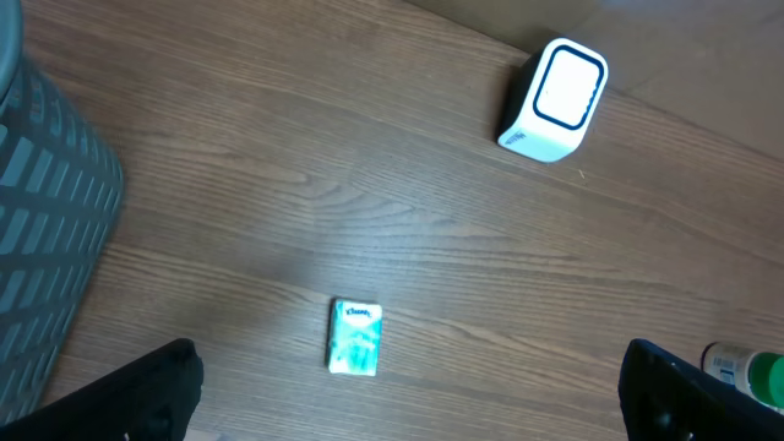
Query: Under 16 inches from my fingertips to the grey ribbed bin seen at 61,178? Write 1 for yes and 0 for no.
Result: 1
